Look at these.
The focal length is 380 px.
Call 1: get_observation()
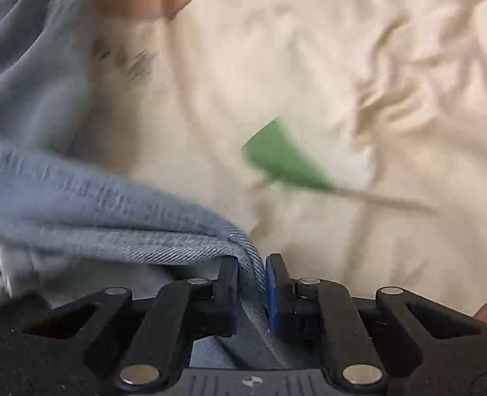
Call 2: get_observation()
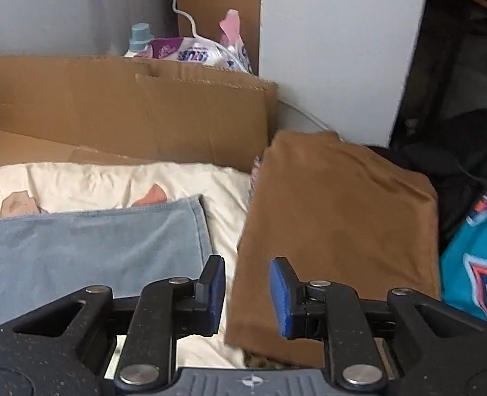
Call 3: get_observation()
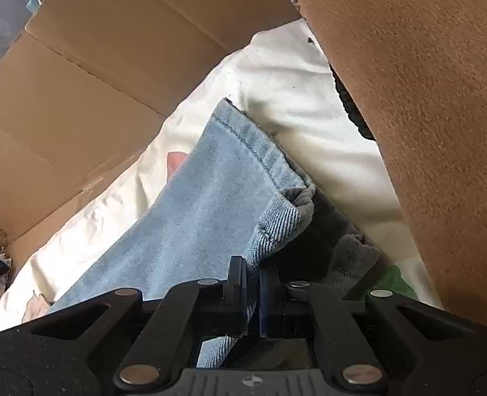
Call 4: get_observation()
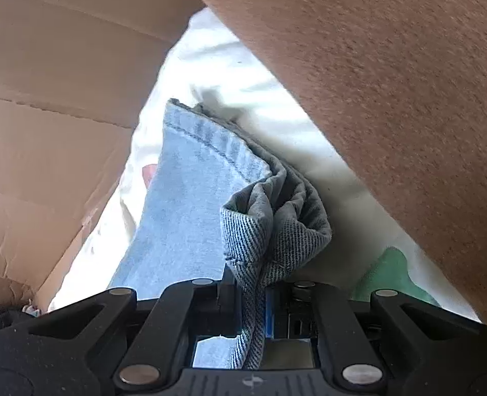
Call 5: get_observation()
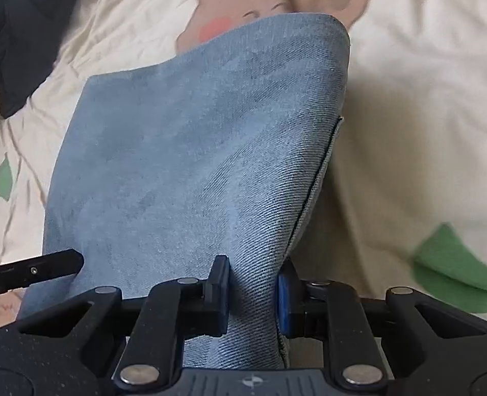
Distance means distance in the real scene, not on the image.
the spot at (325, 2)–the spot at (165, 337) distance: 28.9 cm
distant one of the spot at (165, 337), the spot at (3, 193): The spot at (3, 193)
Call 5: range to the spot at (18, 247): 40.9 cm
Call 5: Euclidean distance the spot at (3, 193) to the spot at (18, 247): 10.8 cm
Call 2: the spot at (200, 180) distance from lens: 65.9 cm
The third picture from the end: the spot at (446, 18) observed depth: 10.7 cm
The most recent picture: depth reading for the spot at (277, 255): 12.3 cm
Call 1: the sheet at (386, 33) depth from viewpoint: 24.1 cm
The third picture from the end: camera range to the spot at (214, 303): 10.0 cm
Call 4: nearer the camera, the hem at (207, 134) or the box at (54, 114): The hem
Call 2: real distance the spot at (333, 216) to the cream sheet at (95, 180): 44.7 cm
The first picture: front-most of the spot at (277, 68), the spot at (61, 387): The spot at (61, 387)
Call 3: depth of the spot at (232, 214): 27.5 cm
